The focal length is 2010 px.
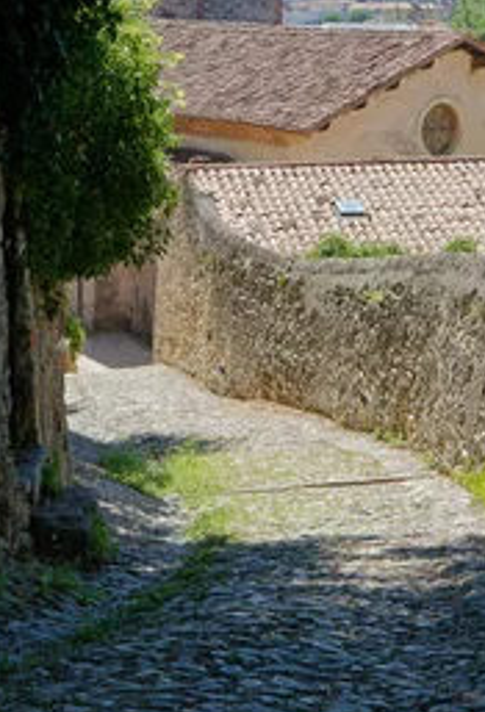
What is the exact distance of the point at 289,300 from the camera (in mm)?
26113

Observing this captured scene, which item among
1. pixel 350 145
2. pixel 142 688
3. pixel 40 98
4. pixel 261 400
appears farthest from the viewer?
pixel 350 145

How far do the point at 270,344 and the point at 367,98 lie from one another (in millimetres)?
18683

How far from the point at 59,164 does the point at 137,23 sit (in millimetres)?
5812

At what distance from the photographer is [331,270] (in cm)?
2418

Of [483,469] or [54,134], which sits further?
[483,469]

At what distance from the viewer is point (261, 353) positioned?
89.9 ft

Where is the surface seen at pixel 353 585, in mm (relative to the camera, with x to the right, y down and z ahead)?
(630, 1306, 11434)

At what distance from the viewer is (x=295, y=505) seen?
1590cm

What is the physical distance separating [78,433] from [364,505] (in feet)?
27.6

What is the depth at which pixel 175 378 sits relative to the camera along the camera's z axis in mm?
33760

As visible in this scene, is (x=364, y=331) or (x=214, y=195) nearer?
(x=364, y=331)

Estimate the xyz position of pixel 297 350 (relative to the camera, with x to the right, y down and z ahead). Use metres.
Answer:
(0.70, -0.07, 25.41)

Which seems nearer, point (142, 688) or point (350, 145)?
point (142, 688)

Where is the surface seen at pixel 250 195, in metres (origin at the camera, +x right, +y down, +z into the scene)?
(0.15, -2.82, 35.24)

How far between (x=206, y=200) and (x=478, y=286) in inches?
660

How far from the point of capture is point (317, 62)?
4731cm

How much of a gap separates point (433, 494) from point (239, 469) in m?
3.75

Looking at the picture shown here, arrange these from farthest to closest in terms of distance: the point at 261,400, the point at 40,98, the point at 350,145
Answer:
the point at 350,145 > the point at 261,400 > the point at 40,98

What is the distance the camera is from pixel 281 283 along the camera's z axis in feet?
87.0

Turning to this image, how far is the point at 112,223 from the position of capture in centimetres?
1529

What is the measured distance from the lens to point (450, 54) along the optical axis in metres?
45.6

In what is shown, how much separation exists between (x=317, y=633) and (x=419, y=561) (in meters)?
2.78
